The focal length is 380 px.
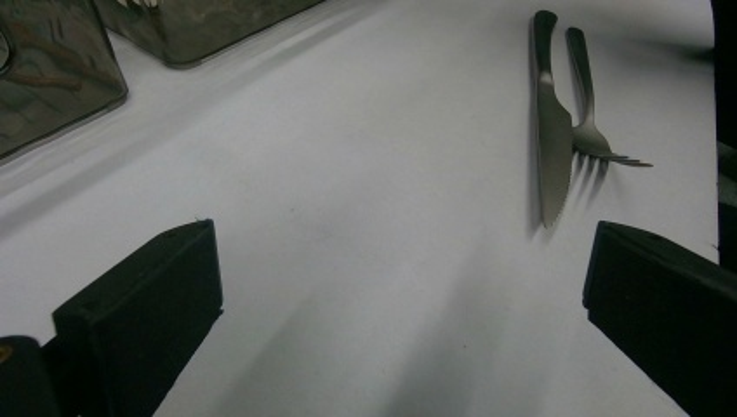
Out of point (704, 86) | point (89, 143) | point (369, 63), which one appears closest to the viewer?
point (89, 143)

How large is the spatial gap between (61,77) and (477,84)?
204mm

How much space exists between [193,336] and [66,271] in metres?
0.08

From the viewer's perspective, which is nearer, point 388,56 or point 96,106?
point 96,106

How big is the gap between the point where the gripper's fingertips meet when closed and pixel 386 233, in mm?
38

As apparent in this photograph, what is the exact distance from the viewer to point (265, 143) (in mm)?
171

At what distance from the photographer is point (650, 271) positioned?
6.6 cm

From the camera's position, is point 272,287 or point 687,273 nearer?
point 687,273

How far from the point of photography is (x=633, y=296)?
0.07 meters

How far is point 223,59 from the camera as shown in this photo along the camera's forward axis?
20.3 centimetres

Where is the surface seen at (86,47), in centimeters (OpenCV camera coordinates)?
(-11.0, -6.3, 14.6)

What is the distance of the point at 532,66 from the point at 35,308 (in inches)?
11.13

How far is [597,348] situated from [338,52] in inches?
7.77

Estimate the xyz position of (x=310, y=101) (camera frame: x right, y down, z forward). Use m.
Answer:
(-0.030, -0.055, 0.194)

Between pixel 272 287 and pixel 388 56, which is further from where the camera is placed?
pixel 388 56

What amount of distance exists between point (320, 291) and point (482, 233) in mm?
72

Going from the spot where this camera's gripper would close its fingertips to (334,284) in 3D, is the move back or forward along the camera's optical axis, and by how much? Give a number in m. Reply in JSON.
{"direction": "forward", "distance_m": 0.021}

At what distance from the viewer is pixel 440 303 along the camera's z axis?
13.7 centimetres

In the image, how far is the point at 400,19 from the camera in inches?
10.37

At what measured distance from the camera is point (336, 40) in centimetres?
23.3

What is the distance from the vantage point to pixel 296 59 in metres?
0.21

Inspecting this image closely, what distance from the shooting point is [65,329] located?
0.168 feet

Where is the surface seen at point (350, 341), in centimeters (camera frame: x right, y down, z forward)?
(-0.6, 4.3, 12.3)

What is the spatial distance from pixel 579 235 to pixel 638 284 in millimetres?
107

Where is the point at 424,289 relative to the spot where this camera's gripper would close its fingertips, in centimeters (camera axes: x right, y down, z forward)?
(1.1, 2.2, 2.6)

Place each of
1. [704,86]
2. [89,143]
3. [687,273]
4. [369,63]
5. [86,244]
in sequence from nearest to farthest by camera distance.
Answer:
[687,273], [86,244], [89,143], [369,63], [704,86]

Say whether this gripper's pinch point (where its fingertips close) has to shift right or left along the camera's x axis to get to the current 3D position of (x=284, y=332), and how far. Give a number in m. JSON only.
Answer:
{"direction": "left", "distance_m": 0.037}
